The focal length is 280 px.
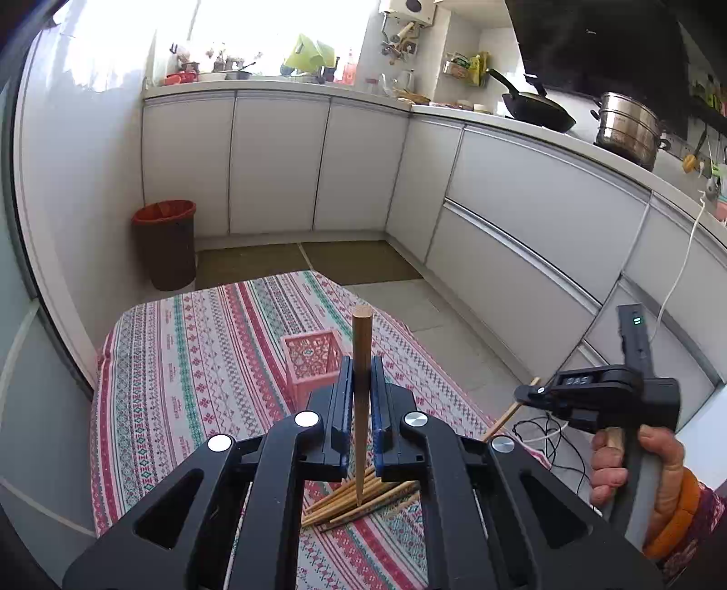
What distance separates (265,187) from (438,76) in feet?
3.99

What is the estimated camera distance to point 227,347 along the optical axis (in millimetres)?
444

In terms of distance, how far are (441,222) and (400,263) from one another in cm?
36.1

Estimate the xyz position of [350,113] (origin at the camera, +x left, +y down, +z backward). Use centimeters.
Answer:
(5.7, -80.7, -104.6)

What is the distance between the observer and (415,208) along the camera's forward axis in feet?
4.07

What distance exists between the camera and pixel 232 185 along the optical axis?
103.7 centimetres

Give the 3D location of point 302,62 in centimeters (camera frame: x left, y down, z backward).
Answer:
(30.7, -118.8, -102.4)

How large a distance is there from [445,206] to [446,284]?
12.71 inches

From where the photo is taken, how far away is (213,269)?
1.07 meters

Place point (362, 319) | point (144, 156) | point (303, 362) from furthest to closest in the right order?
point (144, 156) → point (303, 362) → point (362, 319)

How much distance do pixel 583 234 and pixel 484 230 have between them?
1.236ft

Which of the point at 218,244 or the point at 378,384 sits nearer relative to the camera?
the point at 378,384

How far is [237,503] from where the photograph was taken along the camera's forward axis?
0.06 metres

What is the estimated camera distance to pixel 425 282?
1.30 meters

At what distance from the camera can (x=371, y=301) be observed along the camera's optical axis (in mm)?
1093

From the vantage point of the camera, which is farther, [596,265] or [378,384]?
[596,265]

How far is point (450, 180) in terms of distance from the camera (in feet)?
3.30
